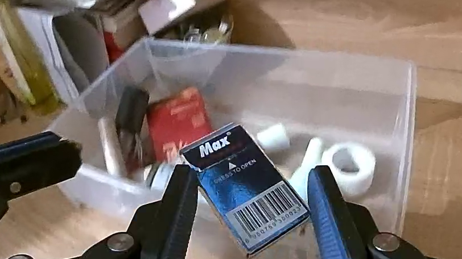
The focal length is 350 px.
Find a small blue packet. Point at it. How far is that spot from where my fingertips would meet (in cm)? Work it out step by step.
Where the fingertips would meet: pixel (251, 185), depth ≈ 12.9 cm
Small blue packet: pixel (250, 195), depth ≈ 11.9 cm
Forward = object depth − fingertip depth = 11.9 − 12.9 = -1.0 cm
Right of the fingertips ≈ -0.1 cm
Down from the fingertips ≈ 0.1 cm
Total distance = √(forward² + right² + down²) = √((-1.0)² + (-0.1)² + 0.1²) = 1.0 cm
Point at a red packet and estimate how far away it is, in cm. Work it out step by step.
Position in the image: (177, 121)
Edges: (150, 137), (206, 112)
Span in pixels = √((206 − 150)² + (137 − 112)²) = 61 px
Actual span ≈ 5.6 cm
Depth = focal length × actual span / span in pixels = 350 × 5.6 / 61 = 32.1 cm
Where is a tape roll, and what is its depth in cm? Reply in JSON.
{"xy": [351, 162], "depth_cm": 25.2}
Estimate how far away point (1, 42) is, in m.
0.345
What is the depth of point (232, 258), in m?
0.219
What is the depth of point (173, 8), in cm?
35.5
